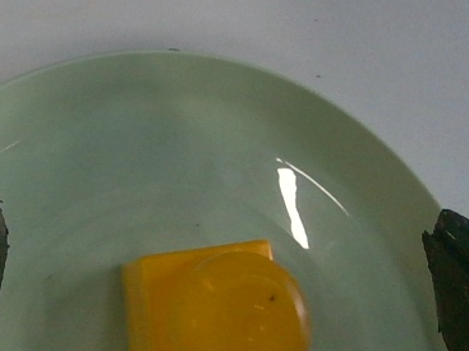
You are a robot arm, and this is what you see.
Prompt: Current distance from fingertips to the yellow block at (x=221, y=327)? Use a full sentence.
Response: The separation between the fingertips and the yellow block at (x=221, y=327) measures 0.017 m.

